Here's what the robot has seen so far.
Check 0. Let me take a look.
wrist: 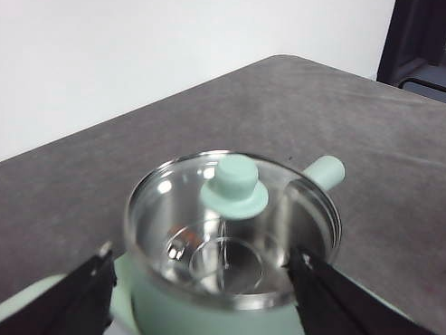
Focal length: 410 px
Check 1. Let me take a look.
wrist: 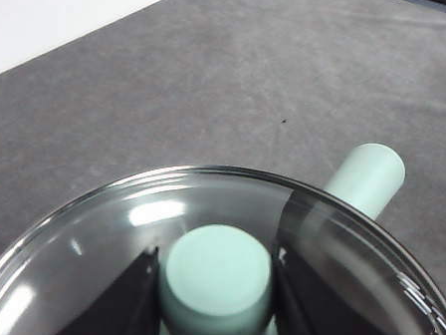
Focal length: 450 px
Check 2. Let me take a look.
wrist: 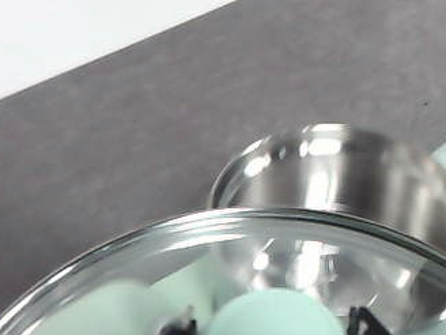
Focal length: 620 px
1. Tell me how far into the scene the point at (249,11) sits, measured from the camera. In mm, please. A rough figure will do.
771 millimeters
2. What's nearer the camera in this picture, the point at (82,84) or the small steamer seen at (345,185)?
The small steamer seen at (345,185)
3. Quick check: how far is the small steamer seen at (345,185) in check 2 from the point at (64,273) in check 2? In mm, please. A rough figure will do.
267 millimeters
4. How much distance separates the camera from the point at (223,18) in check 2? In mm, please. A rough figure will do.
758 millimeters
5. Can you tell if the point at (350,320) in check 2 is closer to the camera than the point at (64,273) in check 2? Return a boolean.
True
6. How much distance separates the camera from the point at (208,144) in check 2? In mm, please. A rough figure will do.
596 millimeters
